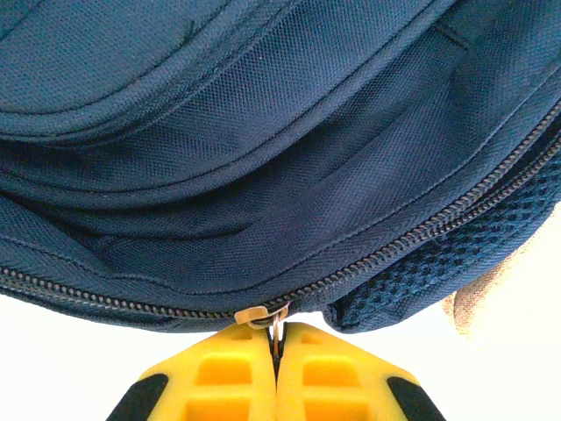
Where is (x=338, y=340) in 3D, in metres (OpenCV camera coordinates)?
(0.015, 0.029, 0.078)

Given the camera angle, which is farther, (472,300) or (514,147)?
(472,300)

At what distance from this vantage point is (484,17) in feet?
0.329

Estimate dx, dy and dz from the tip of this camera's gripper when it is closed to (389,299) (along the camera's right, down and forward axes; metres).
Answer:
(0.031, -0.010, 0.002)

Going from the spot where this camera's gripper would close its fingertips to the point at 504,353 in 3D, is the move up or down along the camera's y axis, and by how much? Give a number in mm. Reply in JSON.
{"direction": "down", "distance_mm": 33}

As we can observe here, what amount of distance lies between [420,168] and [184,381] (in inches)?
2.86

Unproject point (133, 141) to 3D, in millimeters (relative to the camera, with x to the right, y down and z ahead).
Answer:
(-38, -19, 91)

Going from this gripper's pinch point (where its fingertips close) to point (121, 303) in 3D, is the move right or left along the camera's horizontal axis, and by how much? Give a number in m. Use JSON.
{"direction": "left", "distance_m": 0.038}

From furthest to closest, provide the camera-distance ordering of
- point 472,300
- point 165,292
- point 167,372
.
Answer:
point 472,300, point 165,292, point 167,372

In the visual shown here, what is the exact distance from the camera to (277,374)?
0.066 meters

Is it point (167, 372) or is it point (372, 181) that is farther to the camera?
point (372, 181)

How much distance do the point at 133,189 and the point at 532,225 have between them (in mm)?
110

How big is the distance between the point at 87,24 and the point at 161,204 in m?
0.047

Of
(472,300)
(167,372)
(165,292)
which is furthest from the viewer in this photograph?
(472,300)

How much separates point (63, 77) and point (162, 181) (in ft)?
0.108

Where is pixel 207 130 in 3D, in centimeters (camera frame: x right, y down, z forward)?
(-1.8, -2.3, 9.4)

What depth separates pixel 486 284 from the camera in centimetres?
13.3

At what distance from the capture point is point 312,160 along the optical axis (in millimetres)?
107

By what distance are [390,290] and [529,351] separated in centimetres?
12.2

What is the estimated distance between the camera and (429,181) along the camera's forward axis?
0.278ft

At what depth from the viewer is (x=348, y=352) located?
7.3 centimetres

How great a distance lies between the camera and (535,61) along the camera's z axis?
3.26 inches

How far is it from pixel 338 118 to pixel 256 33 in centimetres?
3.5

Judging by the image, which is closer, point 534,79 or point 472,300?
point 534,79

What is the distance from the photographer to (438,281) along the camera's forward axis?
0.096 metres

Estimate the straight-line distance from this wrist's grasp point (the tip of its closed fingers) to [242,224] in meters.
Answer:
0.034

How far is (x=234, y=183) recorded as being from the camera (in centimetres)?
10.4
